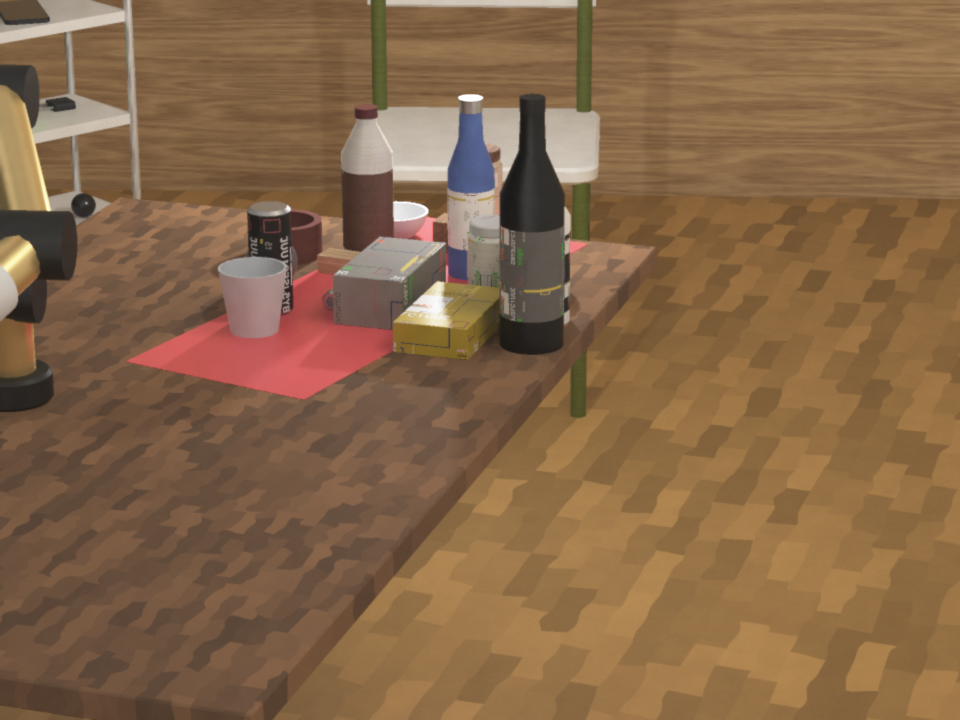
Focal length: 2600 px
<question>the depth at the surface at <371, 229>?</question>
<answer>approximately 337 centimeters</answer>
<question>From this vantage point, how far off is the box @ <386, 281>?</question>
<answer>approximately 312 centimeters</answer>
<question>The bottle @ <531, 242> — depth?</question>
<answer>approximately 301 centimeters</answer>
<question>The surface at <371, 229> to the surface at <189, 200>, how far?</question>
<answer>approximately 261 centimeters</answer>
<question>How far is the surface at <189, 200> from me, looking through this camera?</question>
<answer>approximately 592 centimeters</answer>
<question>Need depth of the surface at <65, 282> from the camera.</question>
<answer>approximately 332 centimeters</answer>
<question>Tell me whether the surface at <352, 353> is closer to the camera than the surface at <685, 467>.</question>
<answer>yes</answer>
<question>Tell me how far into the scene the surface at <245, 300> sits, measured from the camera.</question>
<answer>approximately 309 centimeters</answer>
